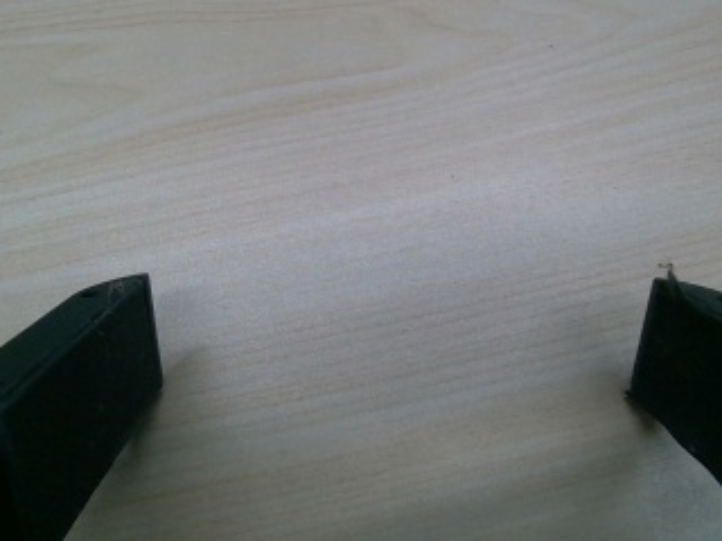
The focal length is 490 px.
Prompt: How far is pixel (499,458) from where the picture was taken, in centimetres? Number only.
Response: 10.2

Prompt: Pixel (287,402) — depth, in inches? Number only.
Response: 4.1

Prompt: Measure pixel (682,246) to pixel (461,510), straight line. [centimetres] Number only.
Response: 7.8

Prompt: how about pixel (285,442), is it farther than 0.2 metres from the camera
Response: No

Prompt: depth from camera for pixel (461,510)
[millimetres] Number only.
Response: 100

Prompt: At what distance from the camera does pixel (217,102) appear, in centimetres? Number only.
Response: 13.2

